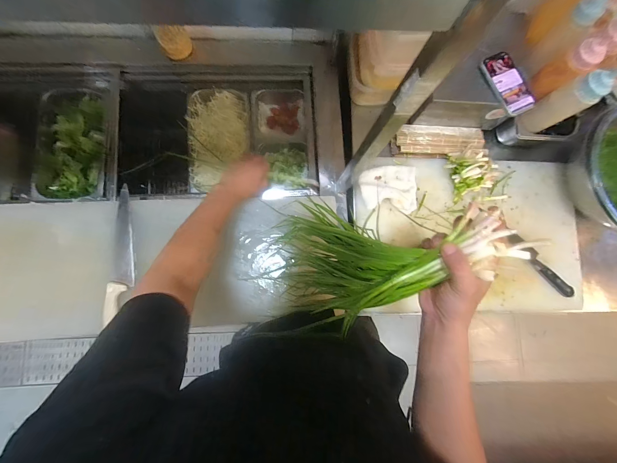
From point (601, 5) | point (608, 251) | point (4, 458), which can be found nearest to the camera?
point (4, 458)

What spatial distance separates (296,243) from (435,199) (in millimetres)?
387

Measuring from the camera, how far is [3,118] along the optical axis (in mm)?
749

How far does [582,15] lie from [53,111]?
1.258 meters

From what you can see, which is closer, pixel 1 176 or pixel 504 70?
pixel 504 70

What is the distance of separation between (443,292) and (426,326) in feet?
0.217

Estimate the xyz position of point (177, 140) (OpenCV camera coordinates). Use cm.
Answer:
(-35.8, -24.8, 71.8)

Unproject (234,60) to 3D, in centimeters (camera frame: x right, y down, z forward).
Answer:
(-21.8, -50.7, 77.8)

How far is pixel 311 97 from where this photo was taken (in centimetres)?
73.4

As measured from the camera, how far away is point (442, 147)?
698 millimetres

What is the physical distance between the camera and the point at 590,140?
0.656 m

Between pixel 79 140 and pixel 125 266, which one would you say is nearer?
pixel 125 266

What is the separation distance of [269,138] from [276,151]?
0.135 feet

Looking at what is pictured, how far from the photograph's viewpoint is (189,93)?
735 millimetres

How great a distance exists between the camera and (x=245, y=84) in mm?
815

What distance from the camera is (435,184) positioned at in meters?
0.699

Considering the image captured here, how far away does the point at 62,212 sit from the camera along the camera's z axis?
61.6 centimetres

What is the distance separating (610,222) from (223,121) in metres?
1.049

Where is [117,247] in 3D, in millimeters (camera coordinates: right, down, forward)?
(-445, 37, 611)

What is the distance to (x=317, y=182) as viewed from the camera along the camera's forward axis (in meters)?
0.724

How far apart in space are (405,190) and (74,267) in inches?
34.16

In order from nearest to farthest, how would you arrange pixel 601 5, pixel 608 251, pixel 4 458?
pixel 4 458
pixel 601 5
pixel 608 251

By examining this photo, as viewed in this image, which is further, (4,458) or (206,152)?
(206,152)
